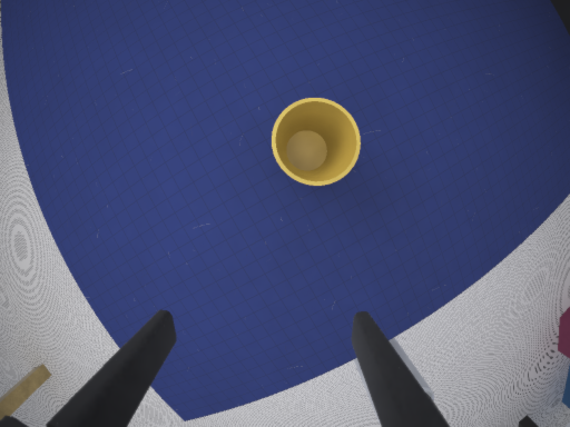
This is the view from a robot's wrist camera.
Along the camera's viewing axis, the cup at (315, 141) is 11 inches out.
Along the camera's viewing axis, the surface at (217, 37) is 10 inches out.
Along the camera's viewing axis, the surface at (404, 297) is 12 inches out.
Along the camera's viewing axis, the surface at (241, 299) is 12 inches out.
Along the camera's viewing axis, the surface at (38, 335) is 44 inches out.
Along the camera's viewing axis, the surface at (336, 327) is 12 inches out.
